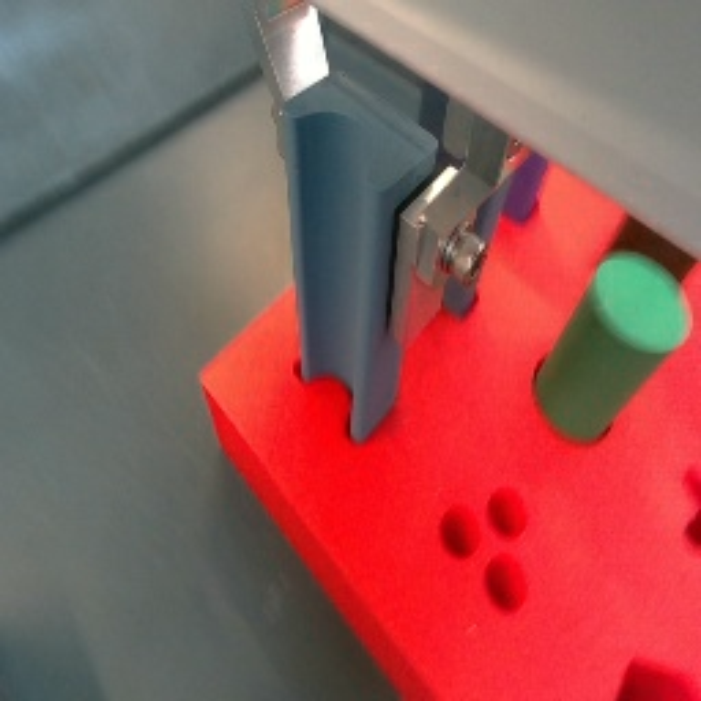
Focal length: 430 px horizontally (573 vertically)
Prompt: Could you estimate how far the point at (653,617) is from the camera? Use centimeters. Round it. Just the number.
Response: 15

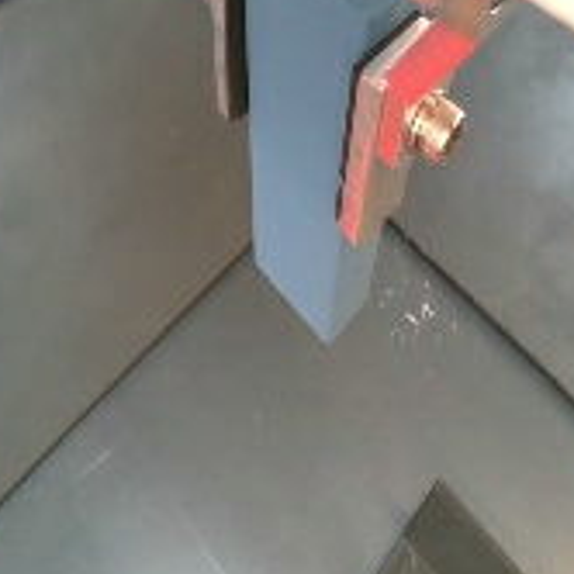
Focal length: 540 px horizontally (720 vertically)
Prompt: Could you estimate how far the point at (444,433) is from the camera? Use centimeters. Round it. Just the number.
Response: 41

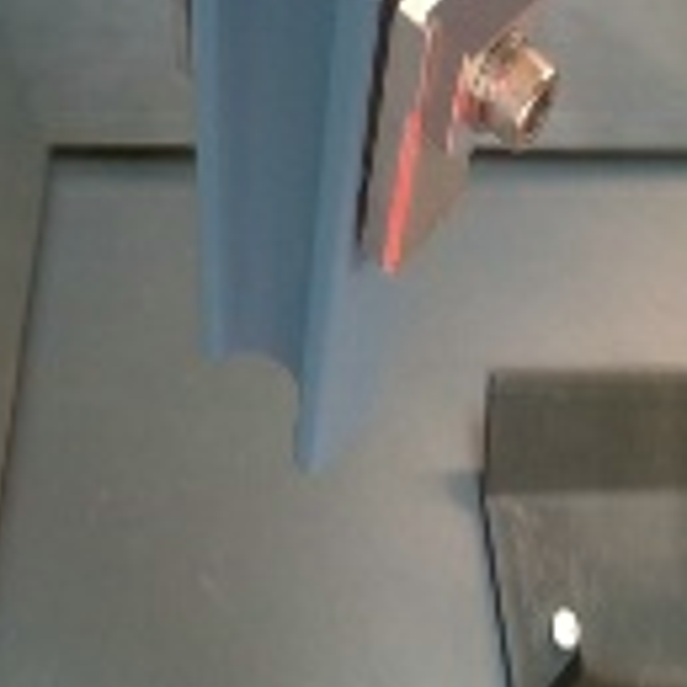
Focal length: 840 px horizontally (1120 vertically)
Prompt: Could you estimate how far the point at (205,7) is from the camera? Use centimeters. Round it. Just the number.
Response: 14

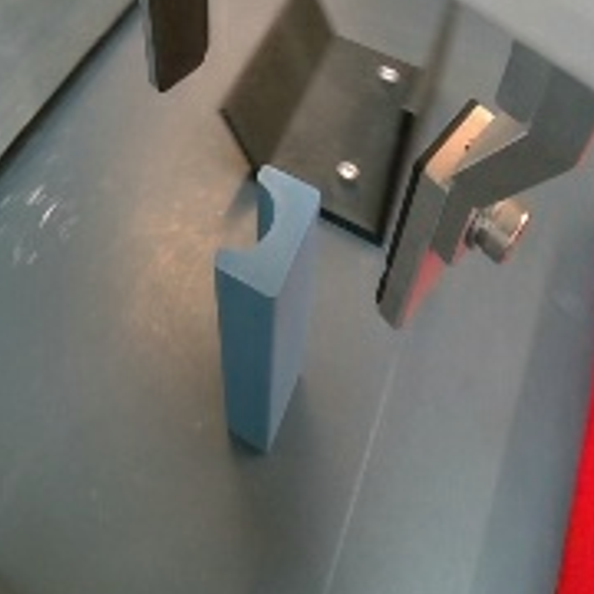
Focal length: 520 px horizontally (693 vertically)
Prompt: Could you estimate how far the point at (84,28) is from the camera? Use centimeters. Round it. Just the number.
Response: 34

